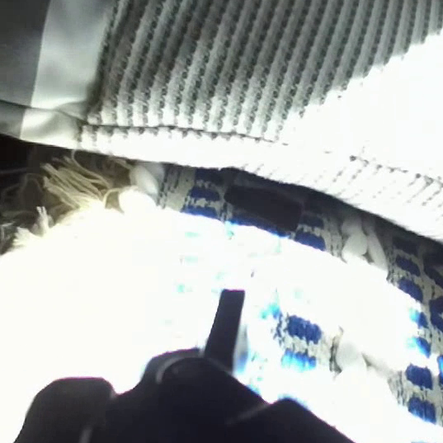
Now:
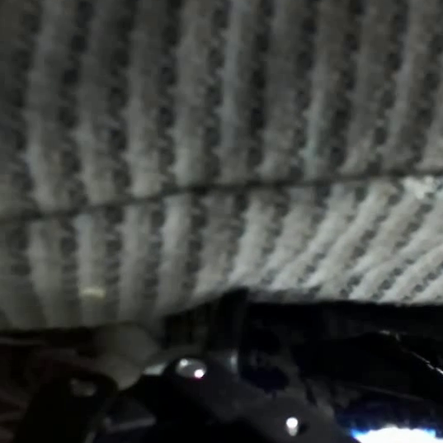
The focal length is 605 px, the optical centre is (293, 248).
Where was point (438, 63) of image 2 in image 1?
[258, 102]
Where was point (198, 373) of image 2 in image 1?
on the gripper
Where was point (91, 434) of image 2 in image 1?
on the gripper
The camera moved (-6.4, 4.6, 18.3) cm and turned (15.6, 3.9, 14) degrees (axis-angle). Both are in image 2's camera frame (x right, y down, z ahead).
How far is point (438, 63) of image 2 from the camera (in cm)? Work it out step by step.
In image 1: (258, 102)
Lens distortion: small
With the camera's turn undone = (258, 102) rotated by (-15.6, -3.9, -14) degrees = (204, 285)
Disparity in x = 204 - 438 = -234 px
Pixels from centre = 204 - 293 = -89 px
Depth = (focal length * move right - pixels from centre * move ahead) / disparity = (605 * (-6.4) - (-89) * 18.3) / (-234) = (-3872 - (-1628.7)) / (-234) = -2243.3 / (-234) = 9.6 cm
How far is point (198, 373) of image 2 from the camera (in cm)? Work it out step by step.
In image 1: it moves with the camera, so can't triangulate
Estimated depth ~ 11.4 cm
